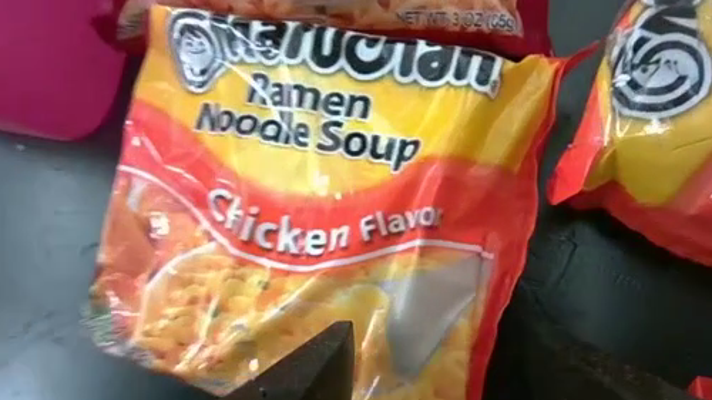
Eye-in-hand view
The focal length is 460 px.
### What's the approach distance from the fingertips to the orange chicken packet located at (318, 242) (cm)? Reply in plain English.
To be level with the orange chicken packet located at (318, 242), the gripper must still advance 1.7 cm.

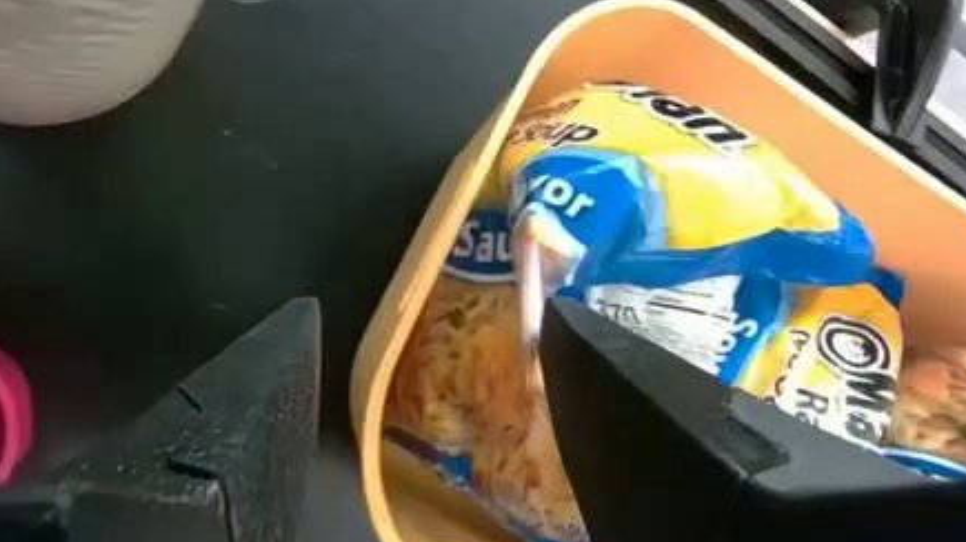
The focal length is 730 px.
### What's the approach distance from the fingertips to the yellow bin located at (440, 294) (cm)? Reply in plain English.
To be level with the yellow bin located at (440, 294), the gripper must still advance 4.9 cm.

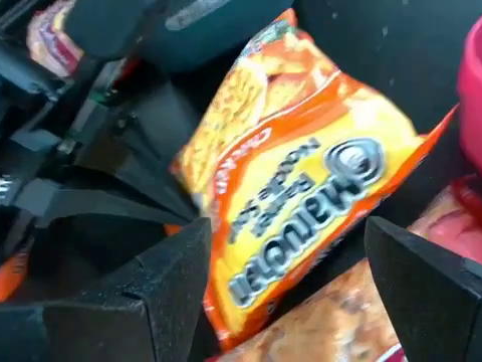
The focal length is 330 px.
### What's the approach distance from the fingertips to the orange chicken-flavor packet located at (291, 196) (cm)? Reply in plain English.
To be level with the orange chicken-flavor packet located at (291, 196), the gripper must still advance 4.0 cm.

